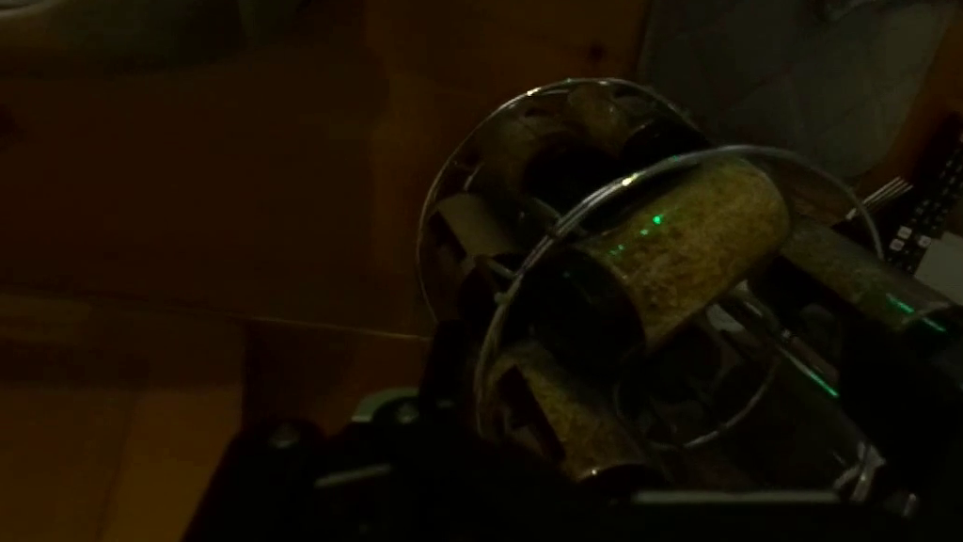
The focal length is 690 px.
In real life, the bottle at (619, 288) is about 97 millimeters long.
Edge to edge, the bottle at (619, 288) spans 39 millimeters.
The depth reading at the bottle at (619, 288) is 218 millimeters.
